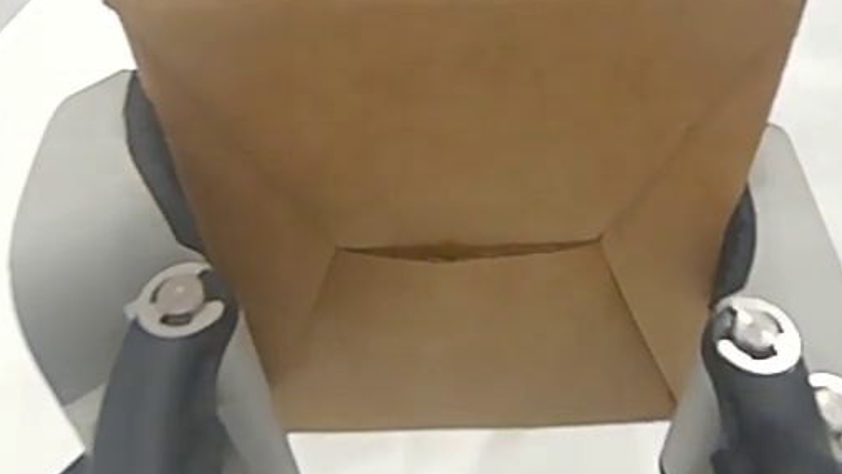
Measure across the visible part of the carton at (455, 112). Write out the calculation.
Real size ≈ 7.6 cm
Opposite edges: (160, 121), (771, 103)
Size in pixels = √((771 − 160)² + (121 − 103)²) = 611 px
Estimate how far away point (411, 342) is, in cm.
11.8
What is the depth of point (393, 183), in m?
0.103
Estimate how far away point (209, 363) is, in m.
0.085
